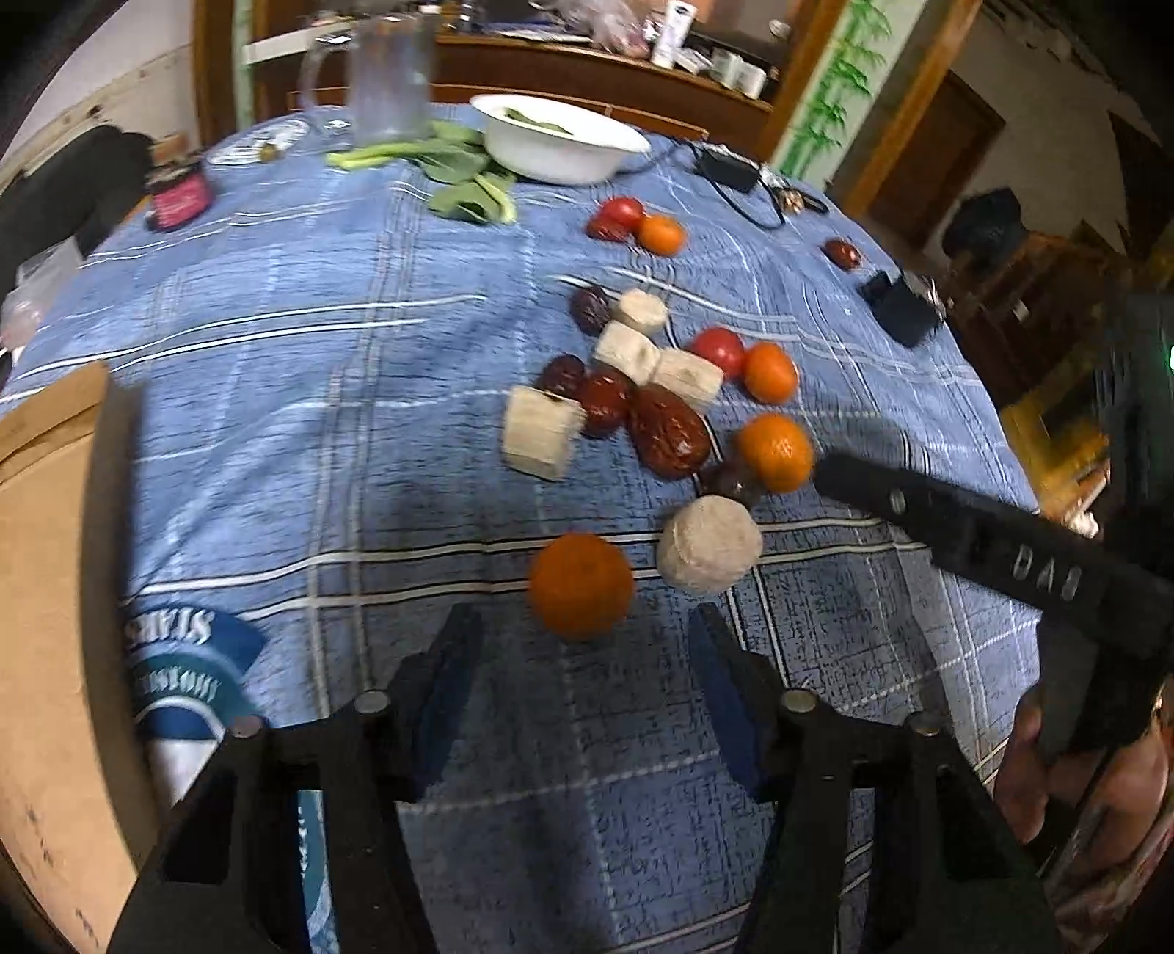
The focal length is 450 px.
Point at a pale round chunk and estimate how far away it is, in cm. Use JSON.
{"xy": [709, 555], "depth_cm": 14.5}
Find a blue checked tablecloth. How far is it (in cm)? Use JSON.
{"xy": [294, 382], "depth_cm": 17.1}
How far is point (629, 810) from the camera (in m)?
0.123
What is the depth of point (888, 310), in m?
0.319
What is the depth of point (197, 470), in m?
0.139
